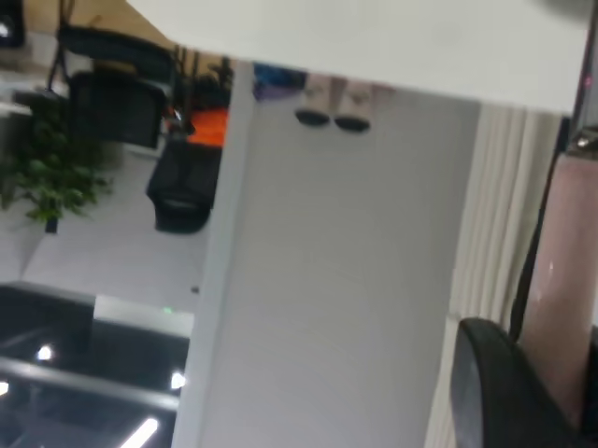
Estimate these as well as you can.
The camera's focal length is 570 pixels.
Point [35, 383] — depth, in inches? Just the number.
151.2
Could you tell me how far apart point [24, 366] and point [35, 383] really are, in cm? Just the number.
13.7
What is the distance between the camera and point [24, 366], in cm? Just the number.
385.8
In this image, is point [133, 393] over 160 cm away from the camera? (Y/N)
Y
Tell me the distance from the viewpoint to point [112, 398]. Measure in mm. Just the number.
3713
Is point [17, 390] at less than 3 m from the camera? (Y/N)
N
